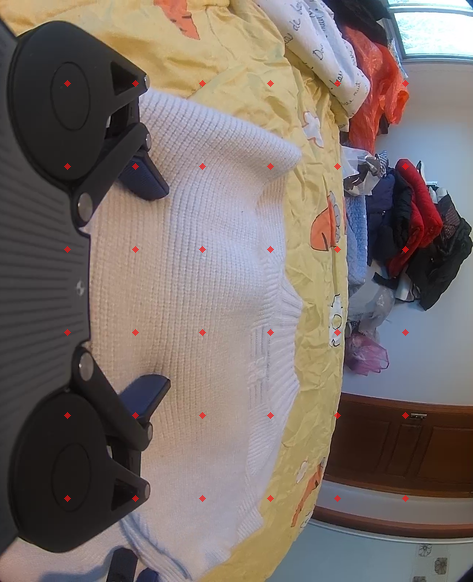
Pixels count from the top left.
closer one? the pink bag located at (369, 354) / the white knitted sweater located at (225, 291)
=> the white knitted sweater
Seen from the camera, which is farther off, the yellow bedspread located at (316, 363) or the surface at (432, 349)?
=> the surface at (432, 349)
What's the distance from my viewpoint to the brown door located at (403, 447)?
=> 161.3 centimeters
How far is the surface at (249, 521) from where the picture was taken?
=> 24.0 centimeters
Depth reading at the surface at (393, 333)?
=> 183.9 centimeters
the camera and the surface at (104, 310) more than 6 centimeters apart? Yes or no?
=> yes
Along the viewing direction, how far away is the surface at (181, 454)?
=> 15.3 centimeters
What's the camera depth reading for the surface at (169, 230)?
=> 14.0 centimeters
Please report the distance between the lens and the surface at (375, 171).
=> 56.4 centimeters
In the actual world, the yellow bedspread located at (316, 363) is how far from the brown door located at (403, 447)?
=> 213.5 centimeters
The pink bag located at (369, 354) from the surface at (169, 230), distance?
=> 189.0 centimeters
